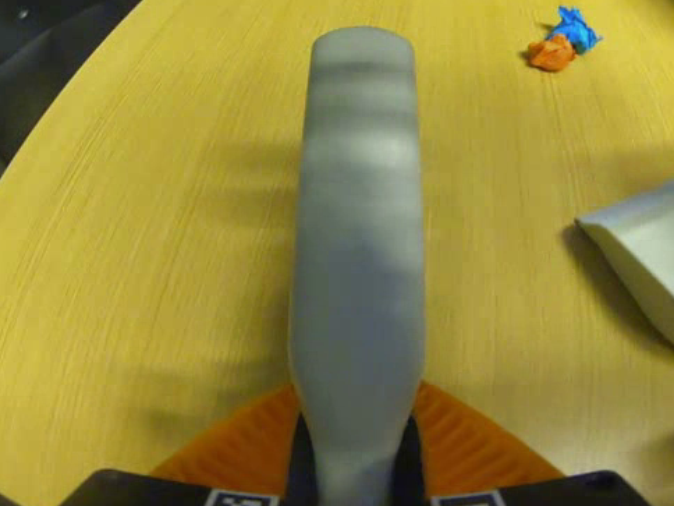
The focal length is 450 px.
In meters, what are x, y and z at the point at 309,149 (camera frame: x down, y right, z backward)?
(-0.032, -0.008, -0.121)

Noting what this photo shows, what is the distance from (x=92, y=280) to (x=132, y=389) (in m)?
0.075

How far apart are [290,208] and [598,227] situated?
0.528ft

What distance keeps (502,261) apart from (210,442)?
16.2 cm

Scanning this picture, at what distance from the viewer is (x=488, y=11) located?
30.7 cm

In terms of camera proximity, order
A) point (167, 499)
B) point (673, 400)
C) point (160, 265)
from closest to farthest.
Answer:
point (167, 499) → point (673, 400) → point (160, 265)

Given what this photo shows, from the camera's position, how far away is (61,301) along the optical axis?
0.724 ft

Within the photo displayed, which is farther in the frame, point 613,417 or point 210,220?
point 210,220

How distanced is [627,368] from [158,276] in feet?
0.789

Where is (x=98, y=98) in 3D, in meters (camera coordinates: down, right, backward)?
(-0.132, -0.195, -0.301)

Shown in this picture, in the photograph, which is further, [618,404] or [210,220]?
[210,220]

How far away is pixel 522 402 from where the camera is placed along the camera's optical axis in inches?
6.92

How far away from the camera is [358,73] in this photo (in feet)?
0.403

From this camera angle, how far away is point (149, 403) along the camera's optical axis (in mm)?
193

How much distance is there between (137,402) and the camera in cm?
19.3

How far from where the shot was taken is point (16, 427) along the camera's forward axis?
0.185 metres

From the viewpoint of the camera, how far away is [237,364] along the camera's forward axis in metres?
0.200
